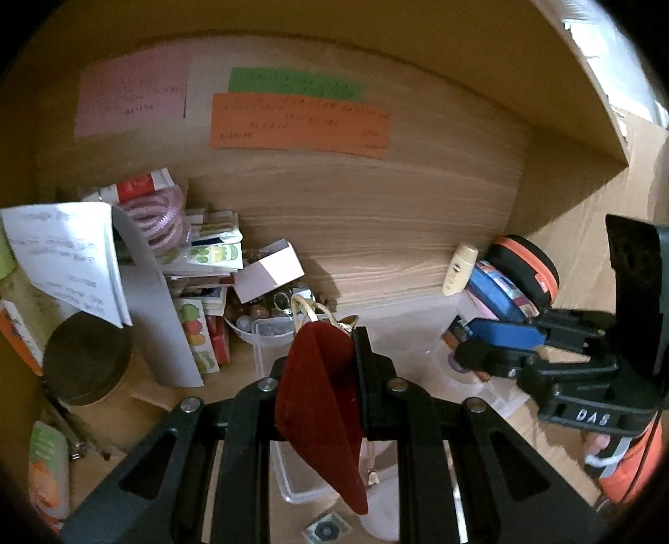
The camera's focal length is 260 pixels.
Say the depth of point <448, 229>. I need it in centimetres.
Approximately 39.2 cm.
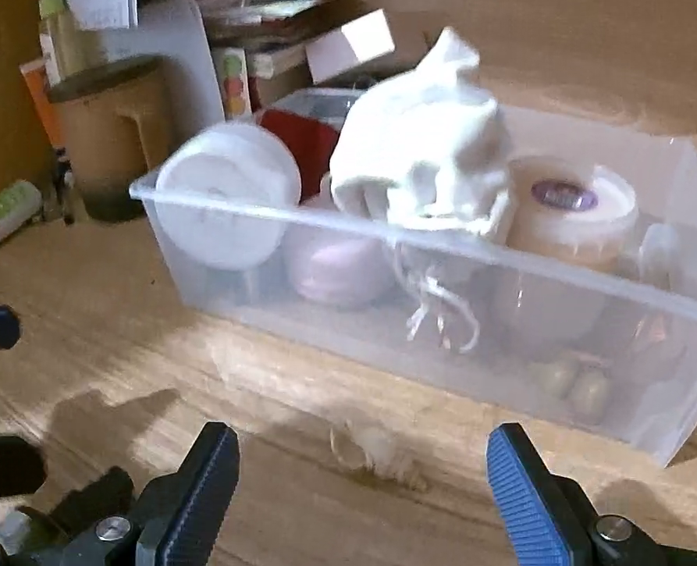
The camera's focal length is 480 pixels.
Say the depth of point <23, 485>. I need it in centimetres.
Approximately 9.7 cm.
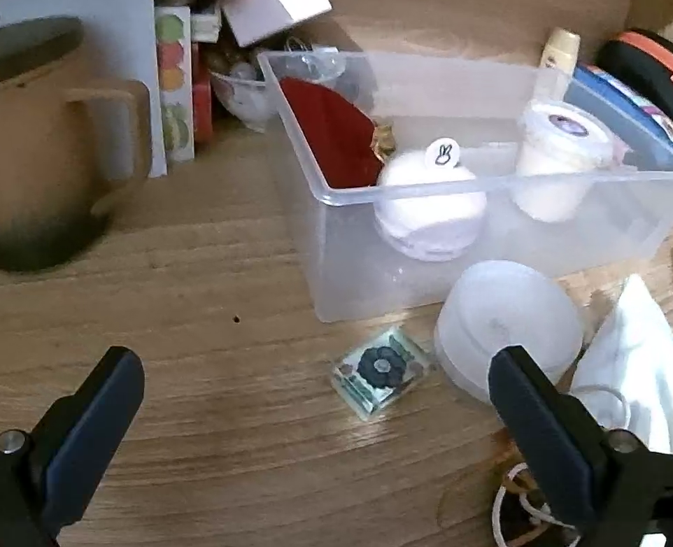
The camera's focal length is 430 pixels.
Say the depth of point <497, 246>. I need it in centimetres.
Approximately 18.8 cm.
